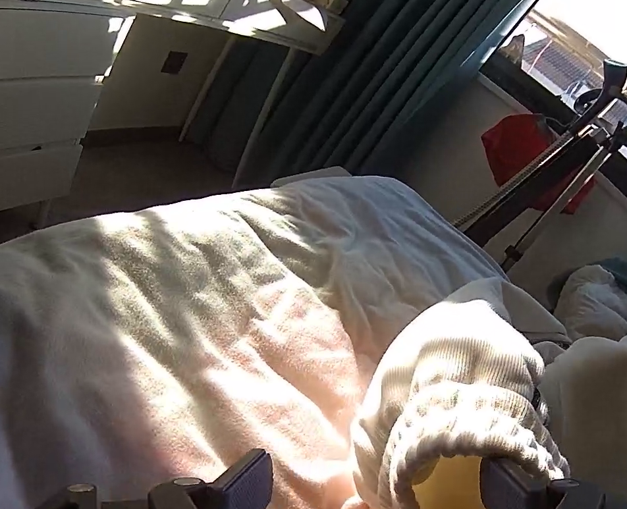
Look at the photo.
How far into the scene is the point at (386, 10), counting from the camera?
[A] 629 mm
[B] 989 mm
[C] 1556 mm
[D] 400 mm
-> C
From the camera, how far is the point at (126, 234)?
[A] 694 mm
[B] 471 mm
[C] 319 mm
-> C
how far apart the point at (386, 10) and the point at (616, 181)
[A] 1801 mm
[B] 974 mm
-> B
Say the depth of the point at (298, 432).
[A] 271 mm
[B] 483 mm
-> A
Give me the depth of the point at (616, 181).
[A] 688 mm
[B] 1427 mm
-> B
